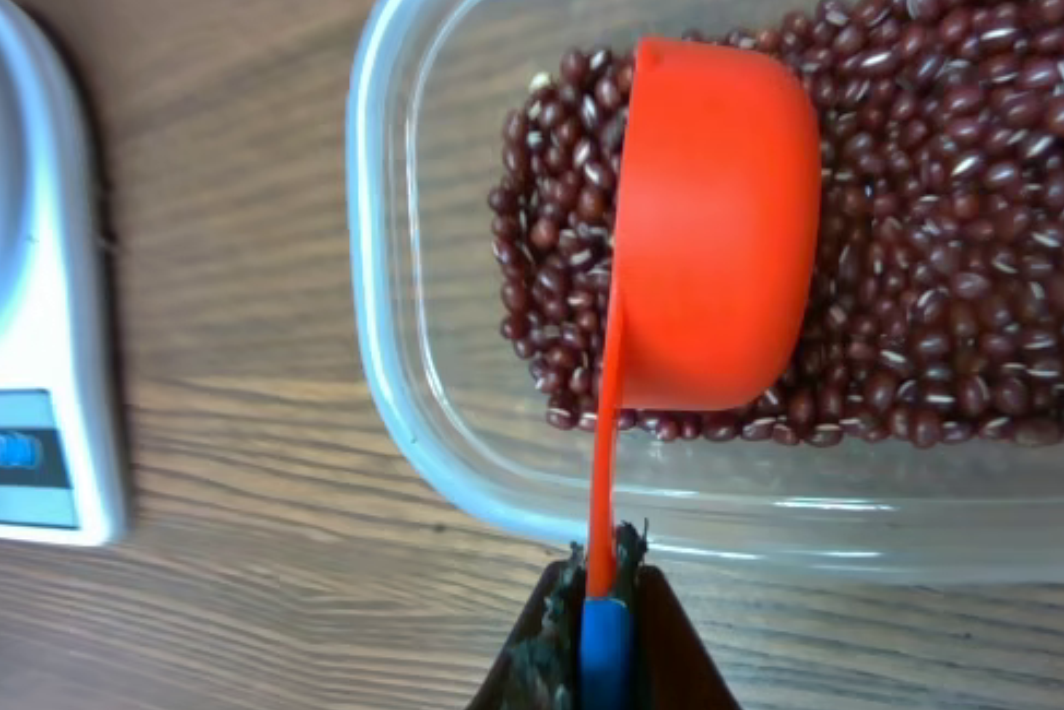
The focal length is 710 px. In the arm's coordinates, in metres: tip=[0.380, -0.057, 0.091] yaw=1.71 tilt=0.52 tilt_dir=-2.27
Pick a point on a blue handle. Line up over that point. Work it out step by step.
Blue handle: pixel (608, 619)
Where the gripper would land: (759, 457)
Gap right in the image ~ 0.007 m (measured in the arm's xy plane; from this camera angle, the point appears left of the landing spot)
Gap up in the image ~ 0.007 m (measured in the arm's xy plane; from this camera angle, the point appears below the landing spot)
Image right, in the arm's axes = (cos(yaw), sin(yaw)) = (cos(1.71), sin(1.71)) = (-0.139, 0.990)
Image up, in the arm's axes = (-sin(yaw), cos(yaw)) = (-0.990, -0.139)
Move = gap right * image right + gap up * image up = 0.007 * (-0.139, 0.990) + 0.007 * (-0.990, -0.139) = (-0.008, 0.006) m
Target = tip + move = (0.380, -0.057) + (-0.008, 0.006) = (0.372, -0.051) m
Distance to move = sqrt((-0.008)**2 + 0.006**2) = 0.010 m
Lined up before moving (within 0.02 m)? 0.010 < 0.02, so yes
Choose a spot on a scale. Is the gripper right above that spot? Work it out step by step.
Scale: pixel (25, 416)
Where the gripper would land: (759, 457)
Gap right in the image ~ -0.272 m
Gap up in the image ~ -0.003 m
Image right, in the arm's axes = (cos(yaw), sin(yaw)) = (cos(1.71), sin(1.71)) = (-0.139, 0.990)
Image up, in the arm's axes = (-sin(yaw), cos(yaw)) = (-0.990, -0.139)
Move = gap right * image right + gap up * image up = -0.272 * (-0.139, 0.990) + (-0.003) * (-0.990, -0.139) = (0.041, -0.269) m
Target = tip + move = (0.380, -0.057) + (0.041, -0.269) = (0.421, -0.326) m
Distance to move = sqrt(0.041**2 + (-0.269)**2) = 0.272 m
Lined up (within 0.02 m)? 0.272 >= 0.02, so no
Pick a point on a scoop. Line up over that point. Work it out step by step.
Scoop: pixel (719, 164)
Where the gripper would land: (759, 457)
Gap right in the image ~ 0.010 m (measured in the arm's xy plane; from this camera angle, the point appears left of the landing spot)
Gap up in the image ~ 0.058 m
Image right, in the arm's axes = (cos(yaw), sin(yaw)) = (cos(1.71), sin(1.71)) = (-0.139, 0.990)
Image up, in the arm's axes = (-sin(yaw), cos(yaw)) = (-0.990, -0.139)
Move = gap right * image right + gap up * image up = 0.010 * (-0.139, 0.990) + 0.058 * (-0.990, -0.139) = (-0.059, 0.002) m
Target = tip + move = (0.380, -0.057) + (-0.059, 0.002) = (0.321, -0.055) m
Distance to move = sqrt((-0.059)**2 + 0.002**2) = 0.059 m
Lined up before moving (within 0.02 m)? 0.059 >= 0.02, so no
